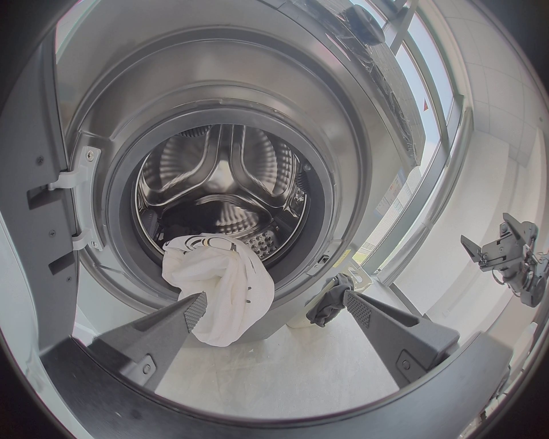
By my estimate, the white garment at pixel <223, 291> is 0.179 meters from the camera.
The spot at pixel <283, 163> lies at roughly 0.397 meters from the camera.
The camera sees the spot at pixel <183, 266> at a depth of 0.218 meters.
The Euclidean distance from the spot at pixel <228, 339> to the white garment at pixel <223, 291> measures 0.067 meters.
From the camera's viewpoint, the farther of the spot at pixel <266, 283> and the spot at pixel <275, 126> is the spot at pixel <266, 283>.
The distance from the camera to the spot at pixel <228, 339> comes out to 0.159 meters.
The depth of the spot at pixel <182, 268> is 0.214 meters.
